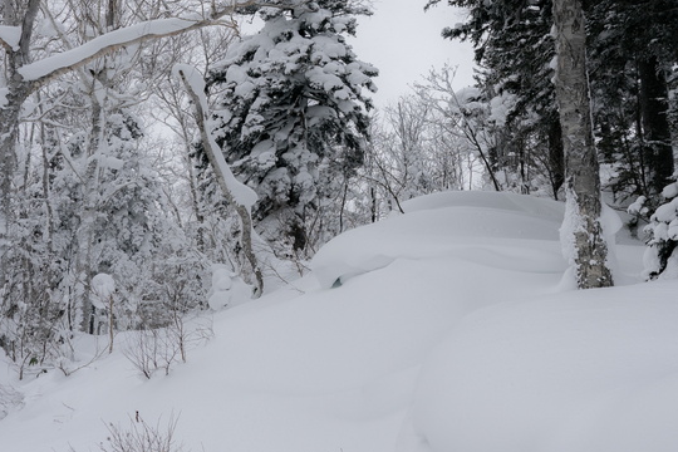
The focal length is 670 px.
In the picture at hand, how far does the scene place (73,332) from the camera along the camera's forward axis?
14180mm

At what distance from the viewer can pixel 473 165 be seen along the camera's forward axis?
99.4 feet

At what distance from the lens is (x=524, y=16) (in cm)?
1109

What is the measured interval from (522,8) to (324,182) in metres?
6.73

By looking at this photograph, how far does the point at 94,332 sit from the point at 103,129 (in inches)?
209

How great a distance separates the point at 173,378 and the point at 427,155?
2780cm

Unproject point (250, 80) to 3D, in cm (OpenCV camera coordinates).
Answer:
(-196, -334, 1516)

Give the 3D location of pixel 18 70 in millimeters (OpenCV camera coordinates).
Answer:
(-5409, -2692, 11600)

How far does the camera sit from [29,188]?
16432mm

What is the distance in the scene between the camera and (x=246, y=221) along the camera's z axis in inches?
424

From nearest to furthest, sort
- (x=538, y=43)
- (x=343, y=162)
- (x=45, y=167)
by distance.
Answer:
(x=538, y=43)
(x=45, y=167)
(x=343, y=162)

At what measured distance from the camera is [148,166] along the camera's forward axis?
21.0m

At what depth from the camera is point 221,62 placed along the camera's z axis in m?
15.4

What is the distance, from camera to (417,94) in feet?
94.6

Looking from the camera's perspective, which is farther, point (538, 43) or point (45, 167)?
point (45, 167)

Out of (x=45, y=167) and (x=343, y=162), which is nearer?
(x=45, y=167)

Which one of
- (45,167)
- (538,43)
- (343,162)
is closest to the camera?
(538,43)

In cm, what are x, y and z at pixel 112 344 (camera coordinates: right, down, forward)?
(-309, 157, 993)

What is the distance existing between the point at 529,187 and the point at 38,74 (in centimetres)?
1296

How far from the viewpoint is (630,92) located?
41.3ft

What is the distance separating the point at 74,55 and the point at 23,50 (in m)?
1.01

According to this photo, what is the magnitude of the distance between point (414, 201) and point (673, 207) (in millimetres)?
4449
